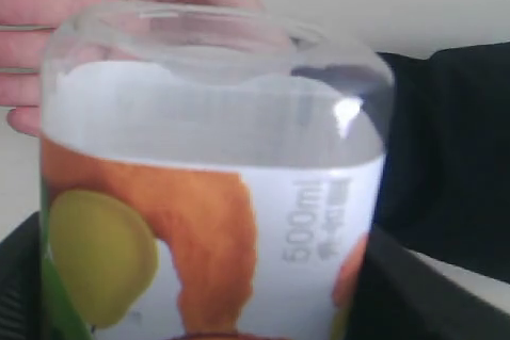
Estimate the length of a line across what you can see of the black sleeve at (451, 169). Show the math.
True size ≈ 10.5 cm
Endpoints: (451, 50), (451, 262)
Size in the image = 262 − 50 = 212 px
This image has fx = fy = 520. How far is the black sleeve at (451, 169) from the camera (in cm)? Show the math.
Distance from the camera = focal length × true size / size in the image = 520 × 10.5 / 212 = 25.8 cm
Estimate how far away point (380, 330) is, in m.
0.087
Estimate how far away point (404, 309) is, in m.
0.078
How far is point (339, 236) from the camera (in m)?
0.085
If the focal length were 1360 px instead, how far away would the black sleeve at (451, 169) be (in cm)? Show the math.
Distance from the camera = focal length × true size / size in the image = 1360 × 10.5 / 212 = 67.4 cm
